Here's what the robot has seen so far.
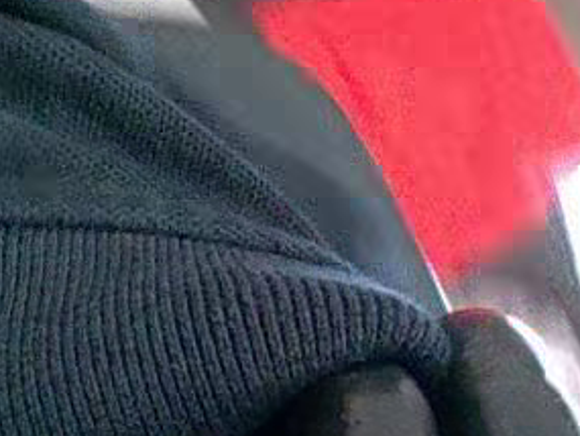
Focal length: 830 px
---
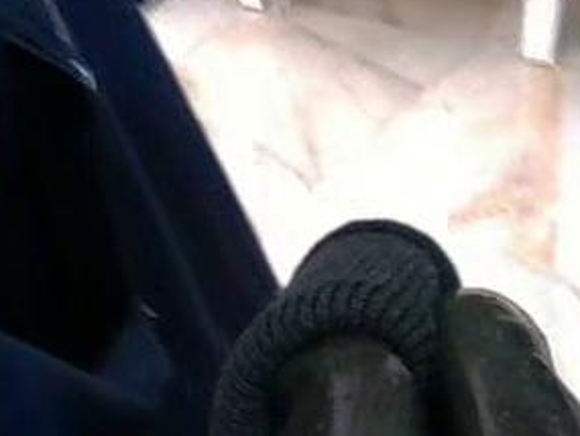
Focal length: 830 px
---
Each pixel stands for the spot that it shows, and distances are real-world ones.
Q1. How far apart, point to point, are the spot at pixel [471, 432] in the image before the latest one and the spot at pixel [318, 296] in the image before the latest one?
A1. ~1.8 centimetres

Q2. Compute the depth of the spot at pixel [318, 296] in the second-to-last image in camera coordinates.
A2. ~7.7 centimetres

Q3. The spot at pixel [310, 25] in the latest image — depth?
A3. ~117.3 centimetres

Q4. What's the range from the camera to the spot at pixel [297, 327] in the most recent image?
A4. ~7.6 centimetres

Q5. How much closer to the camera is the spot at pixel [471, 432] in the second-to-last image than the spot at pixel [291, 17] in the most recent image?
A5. 112.1 centimetres

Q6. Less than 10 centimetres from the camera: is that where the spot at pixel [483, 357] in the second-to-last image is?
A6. Yes

